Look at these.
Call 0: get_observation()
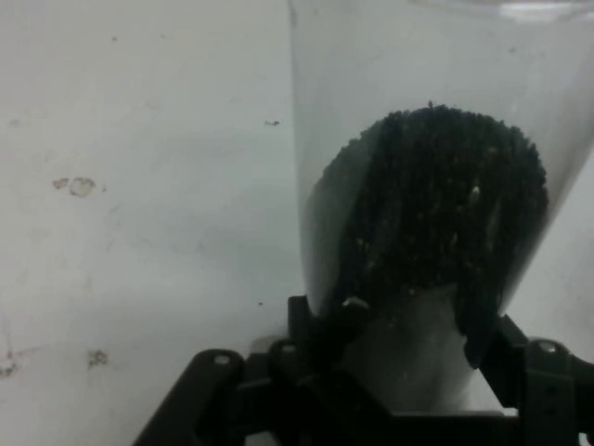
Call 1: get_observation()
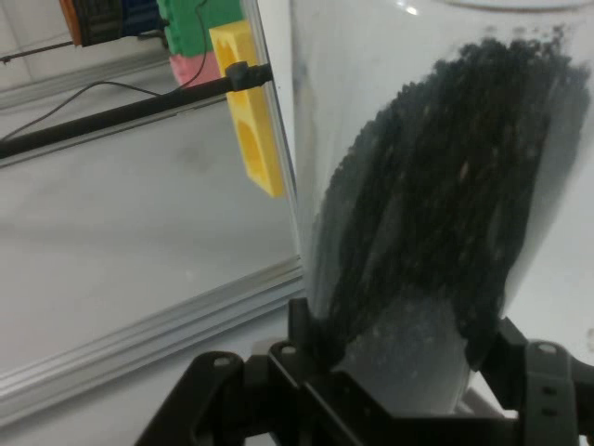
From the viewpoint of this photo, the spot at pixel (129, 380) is 0.95 metres away.
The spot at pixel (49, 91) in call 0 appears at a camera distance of 0.33 metres.
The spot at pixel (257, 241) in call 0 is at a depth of 0.26 metres.
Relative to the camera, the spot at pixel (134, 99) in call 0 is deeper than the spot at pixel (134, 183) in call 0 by 0.04 metres.
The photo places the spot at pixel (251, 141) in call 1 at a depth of 1.09 metres.
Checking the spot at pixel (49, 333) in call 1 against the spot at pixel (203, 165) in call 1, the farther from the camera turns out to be the spot at pixel (203, 165) in call 1.
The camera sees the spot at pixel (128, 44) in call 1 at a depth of 3.31 metres.
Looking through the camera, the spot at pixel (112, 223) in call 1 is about 1.47 metres away.
